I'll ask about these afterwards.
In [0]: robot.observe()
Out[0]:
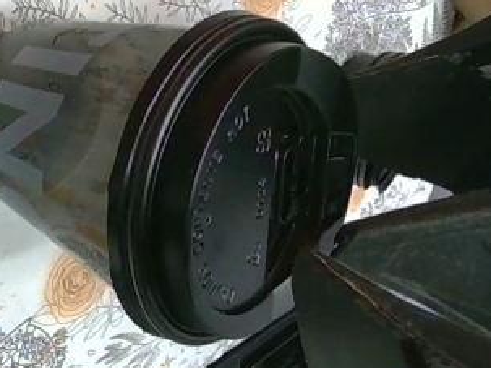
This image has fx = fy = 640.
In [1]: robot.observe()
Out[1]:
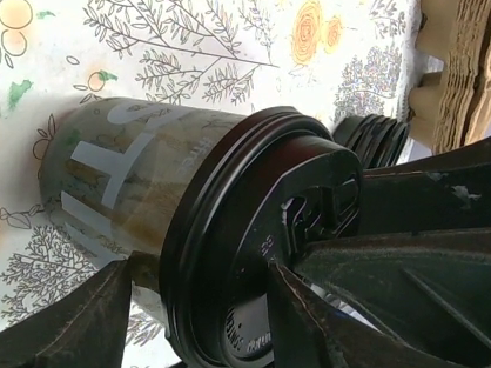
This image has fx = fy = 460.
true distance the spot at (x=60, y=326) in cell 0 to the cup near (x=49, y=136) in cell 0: 14.0 cm
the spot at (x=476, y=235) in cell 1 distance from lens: 15.9 cm
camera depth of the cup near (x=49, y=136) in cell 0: 16.2 cm
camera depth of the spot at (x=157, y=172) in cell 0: 13.8 cm
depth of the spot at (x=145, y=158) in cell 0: 13.6 cm
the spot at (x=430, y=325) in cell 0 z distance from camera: 10.1 cm
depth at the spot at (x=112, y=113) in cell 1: 17.5 cm
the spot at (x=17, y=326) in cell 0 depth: 25.3 cm
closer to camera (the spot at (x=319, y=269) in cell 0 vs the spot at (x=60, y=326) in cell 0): the spot at (x=319, y=269) in cell 0
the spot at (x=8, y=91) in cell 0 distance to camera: 18.0 cm
